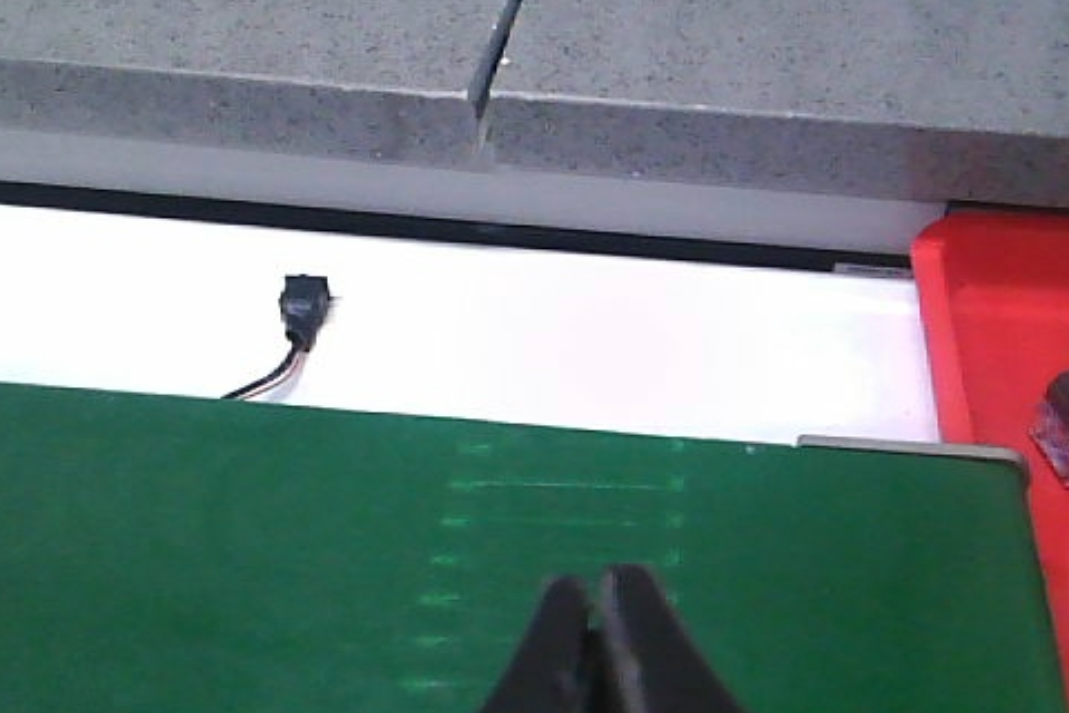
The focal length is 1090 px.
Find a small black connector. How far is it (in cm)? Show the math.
Location: (306, 301)
Edges: (294, 341), (312, 276)
Apparent size = √((312 − 294)² + (341 − 276)²) = 67 px
Physical size ≈ 3.2 cm
Depth = focal length × physical size / apparent size = 1090 × 3.2 / 67 = 52.1 cm
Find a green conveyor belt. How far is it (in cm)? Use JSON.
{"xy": [161, 602], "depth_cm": 34.2}
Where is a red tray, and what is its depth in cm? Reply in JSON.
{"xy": [1007, 284], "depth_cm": 53.3}
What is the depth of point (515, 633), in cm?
33.4
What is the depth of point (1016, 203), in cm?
49.8
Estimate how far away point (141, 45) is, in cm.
51.9
